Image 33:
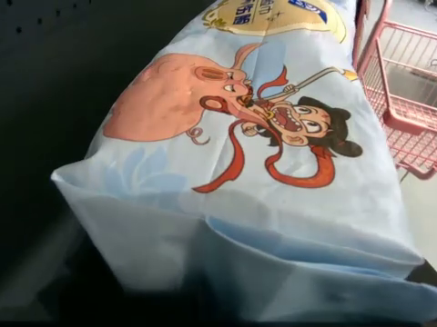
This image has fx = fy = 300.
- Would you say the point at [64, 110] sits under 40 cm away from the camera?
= Yep.
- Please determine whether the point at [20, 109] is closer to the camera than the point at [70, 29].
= Yep.
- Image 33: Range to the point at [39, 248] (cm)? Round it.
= 17
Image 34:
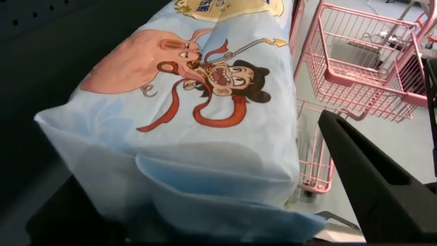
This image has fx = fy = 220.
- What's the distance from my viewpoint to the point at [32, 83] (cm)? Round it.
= 22
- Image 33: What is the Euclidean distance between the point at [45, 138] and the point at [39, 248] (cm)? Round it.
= 9
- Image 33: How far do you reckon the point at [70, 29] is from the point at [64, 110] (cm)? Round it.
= 12
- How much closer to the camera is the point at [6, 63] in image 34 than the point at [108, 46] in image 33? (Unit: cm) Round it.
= 8
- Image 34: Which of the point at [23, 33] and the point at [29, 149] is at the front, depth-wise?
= point at [29, 149]
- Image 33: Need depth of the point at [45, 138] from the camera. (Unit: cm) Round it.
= 22
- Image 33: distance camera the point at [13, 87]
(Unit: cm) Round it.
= 24
